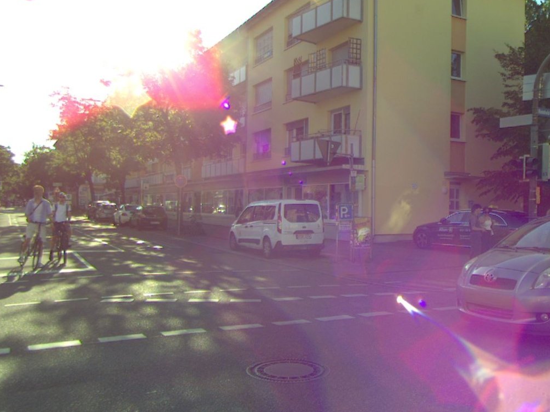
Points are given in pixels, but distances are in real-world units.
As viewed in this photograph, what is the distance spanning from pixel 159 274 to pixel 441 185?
16112 mm

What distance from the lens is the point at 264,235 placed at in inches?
667

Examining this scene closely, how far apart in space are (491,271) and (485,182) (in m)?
19.6

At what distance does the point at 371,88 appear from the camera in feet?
72.3

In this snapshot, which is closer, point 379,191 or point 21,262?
point 21,262

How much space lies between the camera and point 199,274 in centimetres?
1121

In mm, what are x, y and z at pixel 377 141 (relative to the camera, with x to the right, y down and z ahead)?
(4280, -2600, 22244)

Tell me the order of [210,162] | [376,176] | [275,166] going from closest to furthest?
[376,176]
[275,166]
[210,162]

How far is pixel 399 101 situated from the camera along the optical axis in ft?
74.4

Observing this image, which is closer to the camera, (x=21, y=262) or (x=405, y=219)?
(x=21, y=262)

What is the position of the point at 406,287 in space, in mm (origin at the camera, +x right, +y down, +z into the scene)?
(2511, 1489, 10146)

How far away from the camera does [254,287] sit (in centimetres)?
963

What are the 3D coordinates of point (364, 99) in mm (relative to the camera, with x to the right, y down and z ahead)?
(3723, -4237, 21998)

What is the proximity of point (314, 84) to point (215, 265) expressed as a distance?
494 inches

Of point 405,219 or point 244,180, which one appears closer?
point 405,219

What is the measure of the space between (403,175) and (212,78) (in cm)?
994

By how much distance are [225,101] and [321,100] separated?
4730 millimetres

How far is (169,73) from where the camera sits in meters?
25.6

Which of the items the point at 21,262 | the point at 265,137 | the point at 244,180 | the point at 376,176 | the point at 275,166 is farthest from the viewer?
the point at 244,180

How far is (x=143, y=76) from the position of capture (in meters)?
25.6

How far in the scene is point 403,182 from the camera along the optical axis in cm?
2286

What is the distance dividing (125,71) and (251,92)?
863 cm

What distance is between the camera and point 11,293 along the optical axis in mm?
8948
